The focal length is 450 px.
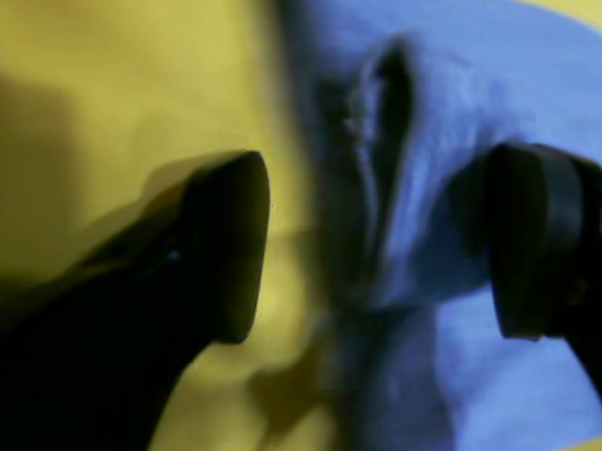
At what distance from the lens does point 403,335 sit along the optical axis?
120 millimetres

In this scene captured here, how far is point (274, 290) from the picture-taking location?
0.383ft

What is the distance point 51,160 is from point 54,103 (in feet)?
0.041

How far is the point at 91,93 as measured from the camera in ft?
0.353

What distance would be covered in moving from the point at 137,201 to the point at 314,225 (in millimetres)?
41

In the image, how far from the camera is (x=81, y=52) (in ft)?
0.353

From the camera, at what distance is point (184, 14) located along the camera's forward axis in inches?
4.53

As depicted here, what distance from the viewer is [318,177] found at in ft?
0.398

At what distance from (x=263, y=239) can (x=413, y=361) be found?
0.052m

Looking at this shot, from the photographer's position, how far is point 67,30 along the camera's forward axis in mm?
107

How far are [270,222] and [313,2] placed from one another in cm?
6.3

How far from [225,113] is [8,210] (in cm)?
4.9

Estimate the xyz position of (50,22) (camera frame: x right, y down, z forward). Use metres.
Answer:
(-0.052, -0.044, 0.106)

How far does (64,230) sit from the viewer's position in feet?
0.342

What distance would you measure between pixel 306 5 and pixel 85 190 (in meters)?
0.073

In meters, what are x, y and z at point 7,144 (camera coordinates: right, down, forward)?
(-0.058, -0.017, 0.102)

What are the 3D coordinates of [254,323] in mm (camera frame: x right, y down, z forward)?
(-11, 24, 114)

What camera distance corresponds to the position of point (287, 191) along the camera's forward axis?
0.392 ft
